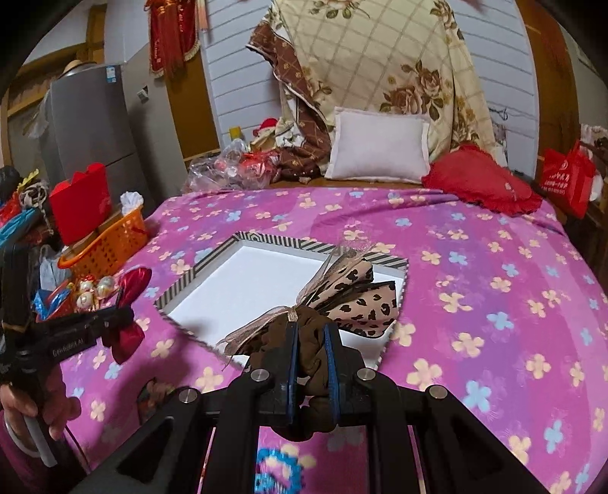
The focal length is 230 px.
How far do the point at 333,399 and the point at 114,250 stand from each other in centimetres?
69.5

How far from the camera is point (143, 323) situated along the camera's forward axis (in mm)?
332

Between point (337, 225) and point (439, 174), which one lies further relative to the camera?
point (439, 174)

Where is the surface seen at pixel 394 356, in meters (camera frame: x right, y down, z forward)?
(0.099, 0.097, 0.239)

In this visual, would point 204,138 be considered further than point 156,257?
Yes

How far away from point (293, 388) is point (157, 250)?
63.1 cm

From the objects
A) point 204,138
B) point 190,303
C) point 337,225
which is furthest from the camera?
point 204,138

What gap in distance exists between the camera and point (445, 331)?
9.75 inches

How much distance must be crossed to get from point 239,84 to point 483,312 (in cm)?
138.8

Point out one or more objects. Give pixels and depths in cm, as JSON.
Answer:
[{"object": "brown leopard-print hair bow", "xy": [361, 300], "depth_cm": 15.2}]

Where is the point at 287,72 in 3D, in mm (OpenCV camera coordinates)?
(-75, -803, 702)

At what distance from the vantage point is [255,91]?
94.0 centimetres

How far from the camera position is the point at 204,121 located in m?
1.09

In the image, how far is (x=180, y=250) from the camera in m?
0.52

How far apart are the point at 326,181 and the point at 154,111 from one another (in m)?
1.39

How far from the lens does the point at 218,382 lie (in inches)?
9.46

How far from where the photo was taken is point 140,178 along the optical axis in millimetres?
1126

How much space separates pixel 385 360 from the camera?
0.774 ft
